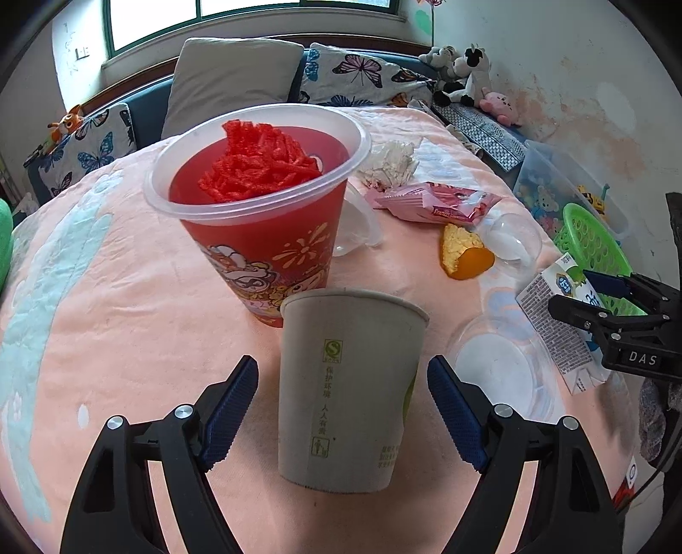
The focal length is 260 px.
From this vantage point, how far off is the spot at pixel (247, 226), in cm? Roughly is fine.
approximately 8 cm
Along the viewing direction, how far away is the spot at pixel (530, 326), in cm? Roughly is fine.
approximately 18 cm
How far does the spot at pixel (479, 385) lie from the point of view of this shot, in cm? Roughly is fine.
approximately 15 cm
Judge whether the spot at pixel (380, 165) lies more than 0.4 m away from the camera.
no
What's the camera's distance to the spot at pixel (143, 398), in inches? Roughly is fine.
approximately 5 in
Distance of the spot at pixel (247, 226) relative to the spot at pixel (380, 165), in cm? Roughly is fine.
approximately 18 cm
